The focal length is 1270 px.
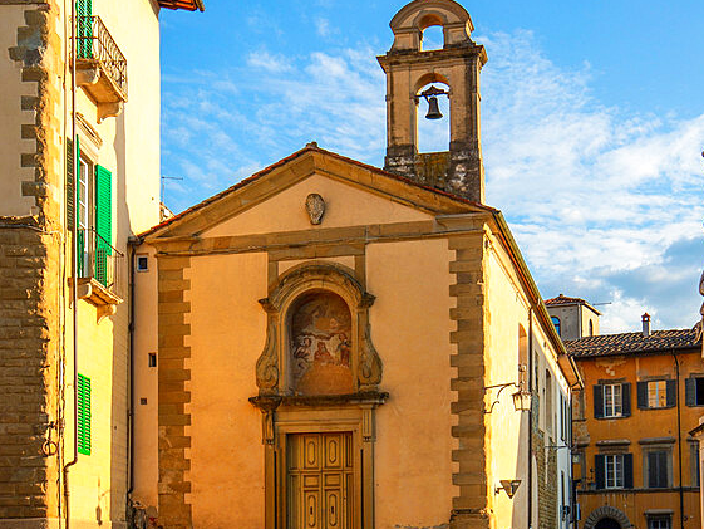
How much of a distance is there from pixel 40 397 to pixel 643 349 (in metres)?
39.6

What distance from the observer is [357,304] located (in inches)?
983

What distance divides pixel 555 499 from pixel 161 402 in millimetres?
17620

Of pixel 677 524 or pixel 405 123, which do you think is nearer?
pixel 405 123

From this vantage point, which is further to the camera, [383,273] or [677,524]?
[677,524]

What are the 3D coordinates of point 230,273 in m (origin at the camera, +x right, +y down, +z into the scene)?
(-2.44, 0.18, 25.91)

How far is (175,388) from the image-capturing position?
25.6m

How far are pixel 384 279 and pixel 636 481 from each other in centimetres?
3265

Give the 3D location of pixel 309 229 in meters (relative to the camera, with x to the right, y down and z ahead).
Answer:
(-0.85, -0.70, 25.67)

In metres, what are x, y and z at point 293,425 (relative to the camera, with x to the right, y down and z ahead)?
(-1.15, 3.13, 24.88)

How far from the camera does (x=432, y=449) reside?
79.2ft

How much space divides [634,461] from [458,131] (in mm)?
30246

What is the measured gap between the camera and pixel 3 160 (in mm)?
20347

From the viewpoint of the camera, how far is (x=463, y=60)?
28145mm

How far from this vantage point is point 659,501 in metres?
53.5

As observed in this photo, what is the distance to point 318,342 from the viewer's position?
2548cm

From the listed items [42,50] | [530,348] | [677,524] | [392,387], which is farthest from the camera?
[677,524]

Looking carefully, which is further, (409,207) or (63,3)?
(409,207)

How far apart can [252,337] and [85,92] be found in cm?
596

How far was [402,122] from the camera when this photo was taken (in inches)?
1130

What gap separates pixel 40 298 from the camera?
65.8ft

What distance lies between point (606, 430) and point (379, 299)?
32985 mm

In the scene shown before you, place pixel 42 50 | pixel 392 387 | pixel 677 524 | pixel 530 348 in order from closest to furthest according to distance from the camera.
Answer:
1. pixel 42 50
2. pixel 392 387
3. pixel 530 348
4. pixel 677 524
